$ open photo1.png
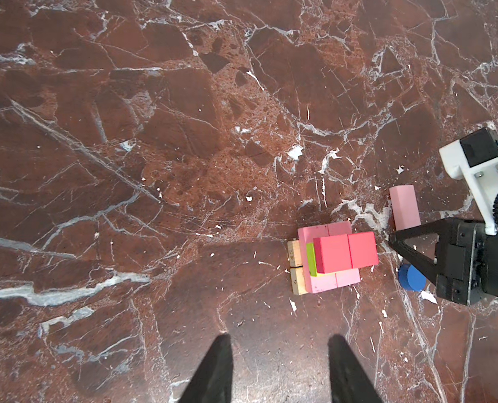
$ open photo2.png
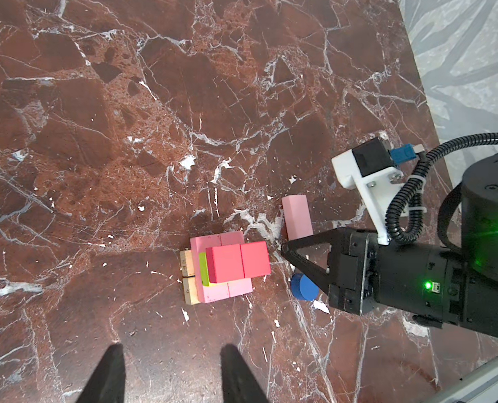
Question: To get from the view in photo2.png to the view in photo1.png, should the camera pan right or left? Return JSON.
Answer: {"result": "left"}

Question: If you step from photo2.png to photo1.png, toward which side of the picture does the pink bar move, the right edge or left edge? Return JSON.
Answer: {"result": "right edge"}

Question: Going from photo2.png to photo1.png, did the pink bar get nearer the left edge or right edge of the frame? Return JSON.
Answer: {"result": "right edge"}

